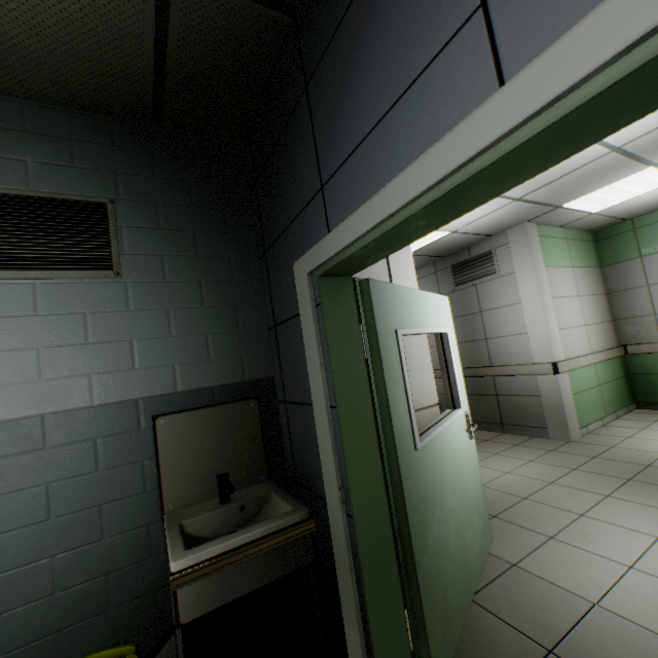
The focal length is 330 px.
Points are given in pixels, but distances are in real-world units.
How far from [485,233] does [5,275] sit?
567 cm

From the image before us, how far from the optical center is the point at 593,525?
8.86ft

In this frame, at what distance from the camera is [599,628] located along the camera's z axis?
179 cm

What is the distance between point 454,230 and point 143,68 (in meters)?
4.34

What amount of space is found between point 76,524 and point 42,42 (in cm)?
228

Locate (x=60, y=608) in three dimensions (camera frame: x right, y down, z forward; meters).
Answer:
(-1.26, 1.31, 1.54)

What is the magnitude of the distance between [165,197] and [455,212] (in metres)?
1.80

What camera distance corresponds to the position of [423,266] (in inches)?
270

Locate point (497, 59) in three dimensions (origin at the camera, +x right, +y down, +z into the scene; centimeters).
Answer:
(38, -61, 75)

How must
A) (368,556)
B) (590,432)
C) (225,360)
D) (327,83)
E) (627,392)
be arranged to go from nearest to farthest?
(327,83) < (368,556) < (225,360) < (590,432) < (627,392)

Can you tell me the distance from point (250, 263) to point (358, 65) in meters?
1.35

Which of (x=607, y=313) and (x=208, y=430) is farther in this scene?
(x=607, y=313)

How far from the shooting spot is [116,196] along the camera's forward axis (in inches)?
75.7

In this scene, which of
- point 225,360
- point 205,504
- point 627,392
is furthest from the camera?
point 627,392

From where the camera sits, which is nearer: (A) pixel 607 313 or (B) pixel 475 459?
(B) pixel 475 459

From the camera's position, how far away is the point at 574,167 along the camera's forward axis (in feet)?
11.4

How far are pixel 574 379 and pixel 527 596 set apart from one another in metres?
3.99

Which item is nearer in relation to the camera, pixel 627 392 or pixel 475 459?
pixel 475 459

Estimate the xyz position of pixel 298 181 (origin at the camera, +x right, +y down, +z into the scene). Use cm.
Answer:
(-15, -74, 166)

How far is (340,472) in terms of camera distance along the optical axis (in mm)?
1530

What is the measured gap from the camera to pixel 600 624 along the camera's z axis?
1818 millimetres

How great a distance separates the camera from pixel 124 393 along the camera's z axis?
5.89ft

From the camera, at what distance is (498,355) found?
5.57 m
